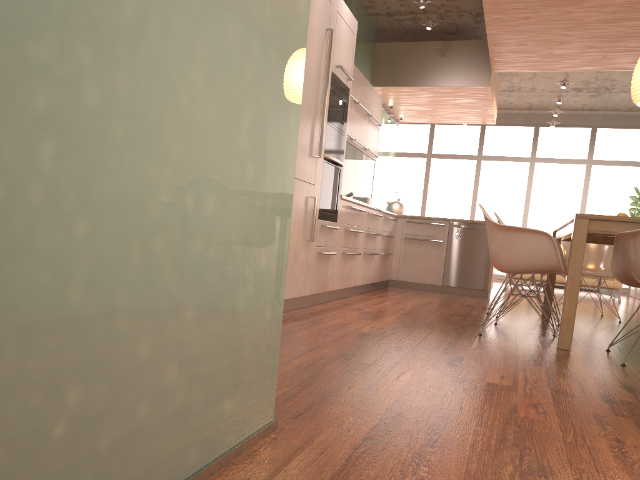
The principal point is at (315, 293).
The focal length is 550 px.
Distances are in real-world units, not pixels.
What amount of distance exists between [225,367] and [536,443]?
0.96 m

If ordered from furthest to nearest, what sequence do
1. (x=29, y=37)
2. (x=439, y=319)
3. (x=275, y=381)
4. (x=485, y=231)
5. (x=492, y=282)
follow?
(x=492, y=282)
(x=485, y=231)
(x=439, y=319)
(x=275, y=381)
(x=29, y=37)

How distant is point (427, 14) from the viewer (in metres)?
6.85

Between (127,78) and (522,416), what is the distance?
159cm

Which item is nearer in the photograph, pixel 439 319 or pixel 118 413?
pixel 118 413

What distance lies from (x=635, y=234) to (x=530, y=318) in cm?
195

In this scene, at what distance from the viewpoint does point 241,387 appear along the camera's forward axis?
1288 millimetres

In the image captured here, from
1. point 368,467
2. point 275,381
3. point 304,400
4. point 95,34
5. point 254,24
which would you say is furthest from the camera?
point 304,400

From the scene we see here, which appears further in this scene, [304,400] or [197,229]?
[304,400]

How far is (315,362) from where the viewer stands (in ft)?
7.74

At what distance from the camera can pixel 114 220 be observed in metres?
0.82

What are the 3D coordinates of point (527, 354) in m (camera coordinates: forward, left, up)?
(3.05, -1.17, -0.33)

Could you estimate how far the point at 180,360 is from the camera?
103 centimetres

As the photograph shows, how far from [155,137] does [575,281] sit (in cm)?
298

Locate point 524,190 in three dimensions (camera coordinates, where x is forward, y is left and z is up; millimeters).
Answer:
(10992, -4160, 2045)

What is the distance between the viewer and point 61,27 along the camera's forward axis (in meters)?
0.68

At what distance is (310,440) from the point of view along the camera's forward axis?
1449 mm

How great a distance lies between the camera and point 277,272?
55.3 inches

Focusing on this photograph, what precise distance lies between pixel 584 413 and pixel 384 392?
0.71 metres

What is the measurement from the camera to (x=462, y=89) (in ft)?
23.7

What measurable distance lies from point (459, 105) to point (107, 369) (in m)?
8.10

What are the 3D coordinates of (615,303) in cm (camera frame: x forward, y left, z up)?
(775, -421, -14)

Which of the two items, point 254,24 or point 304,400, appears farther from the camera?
point 304,400
